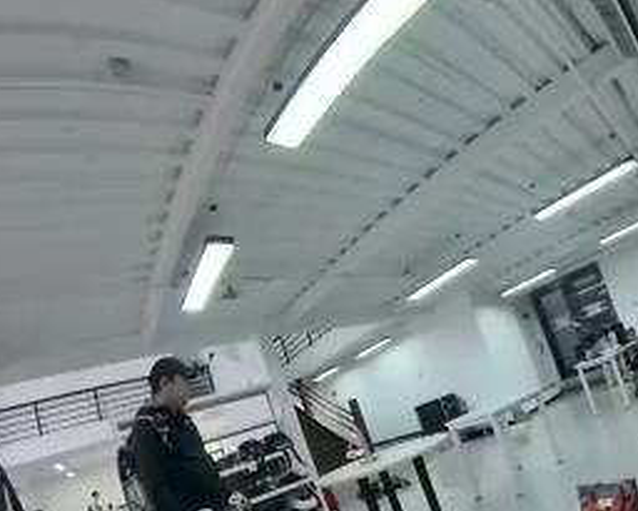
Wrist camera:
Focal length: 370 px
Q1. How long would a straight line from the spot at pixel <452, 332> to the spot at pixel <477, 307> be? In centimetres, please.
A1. 47 cm

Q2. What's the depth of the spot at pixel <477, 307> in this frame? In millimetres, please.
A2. 4477 mm

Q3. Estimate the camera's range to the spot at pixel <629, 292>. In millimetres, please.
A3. 4007 mm

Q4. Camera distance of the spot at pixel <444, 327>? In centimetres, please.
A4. 465 cm

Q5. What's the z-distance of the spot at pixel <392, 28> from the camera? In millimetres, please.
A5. 1589 mm

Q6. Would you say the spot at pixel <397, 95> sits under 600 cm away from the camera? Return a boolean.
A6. true

